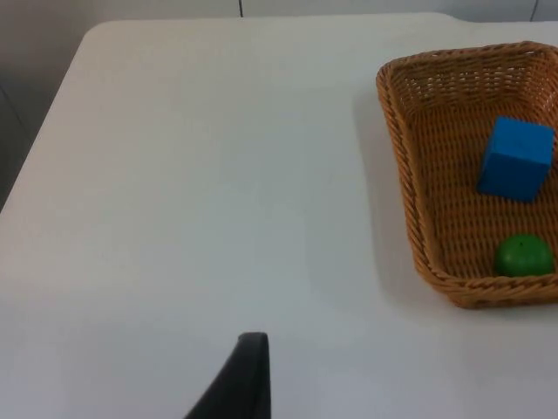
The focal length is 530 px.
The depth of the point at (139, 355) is 43.0 centimeters.
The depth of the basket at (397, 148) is 48.3 centimeters.
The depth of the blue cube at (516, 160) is 45.9 centimeters.
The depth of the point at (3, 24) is 75.1 centimeters.
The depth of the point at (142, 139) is 59.4 centimeters.
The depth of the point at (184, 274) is 47.7 centimeters.
